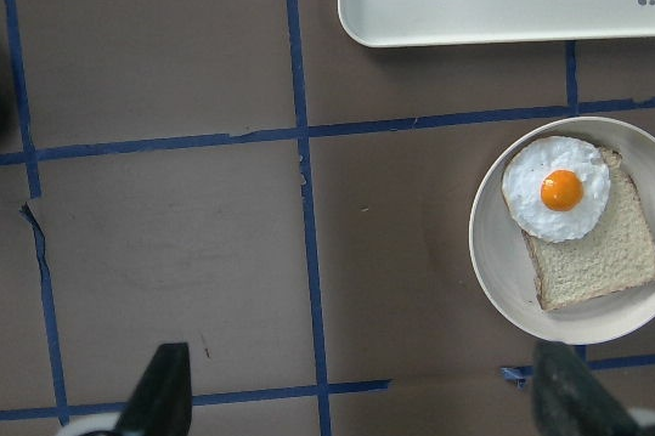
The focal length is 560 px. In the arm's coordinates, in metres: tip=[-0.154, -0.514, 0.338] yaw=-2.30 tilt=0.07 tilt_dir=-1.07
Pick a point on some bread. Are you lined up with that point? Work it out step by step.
Bread: pixel (614, 259)
Spot straight below the gripper: (322, 200)
Error right in the image ≈ 0.253 m
Error up in the image ≈ -0.053 m
Image right, in the arm's axes = (cos(yaw), sin(yaw)) = (cos(-2.30), sin(-2.30)) = (-0.666, -0.746)
Image up, in the arm's axes = (-sin(yaw), cos(yaw)) = (0.746, -0.666)
Move = error right * image right + error up * image up = 0.253 * (-0.666, -0.746) + (-0.053) * (0.746, -0.666) = (-0.208, -0.153) m
New position = tip + move = (-0.154, -0.514) + (-0.208, -0.153) = (-0.362, -0.667) m
Length of the move = sqrt((-0.208)^2 + (-0.153)^2) = 0.258 m
Lined up (within 0.02 m)? 0.258 >= 0.02, so no
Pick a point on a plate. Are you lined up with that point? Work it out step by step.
Plate: pixel (599, 320)
Spot straight below the gripper: (322, 200)
Error right in the image ≈ 0.245 m
Error up in the image ≈ -0.110 m
Image right, in the arm's axes = (cos(yaw), sin(yaw)) = (cos(-2.30), sin(-2.30)) = (-0.666, -0.746)
Image up, in the arm's axes = (-sin(yaw), cos(yaw)) = (0.746, -0.666)
Move = error right * image right + error up * image up = 0.245 * (-0.666, -0.746) + (-0.110) * (0.746, -0.666) = (-0.245, -0.110) m
New position = tip + move = (-0.154, -0.514) + (-0.245, -0.110) = (-0.399, -0.624) m
Length of the move = sqrt((-0.245)^2 + (-0.110)^2) = 0.269 m
Lined up (within 0.02 m)? 0.269 >= 0.02, so no
